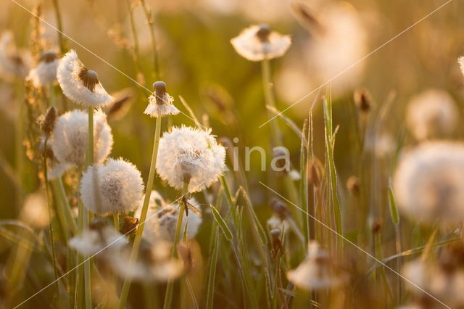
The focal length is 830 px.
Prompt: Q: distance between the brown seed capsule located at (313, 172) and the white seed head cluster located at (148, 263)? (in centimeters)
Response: 14.2 cm.

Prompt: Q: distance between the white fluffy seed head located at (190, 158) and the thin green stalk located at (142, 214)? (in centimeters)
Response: 5.0 cm.

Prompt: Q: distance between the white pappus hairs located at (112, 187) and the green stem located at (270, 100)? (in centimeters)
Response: 23.0 cm.

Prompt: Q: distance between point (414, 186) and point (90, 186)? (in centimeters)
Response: 19.6 cm.

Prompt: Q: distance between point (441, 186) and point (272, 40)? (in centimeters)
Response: 27.6 cm.

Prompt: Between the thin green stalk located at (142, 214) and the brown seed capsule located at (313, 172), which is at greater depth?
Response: The brown seed capsule.

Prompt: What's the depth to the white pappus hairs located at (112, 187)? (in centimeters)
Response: 51.7 cm.

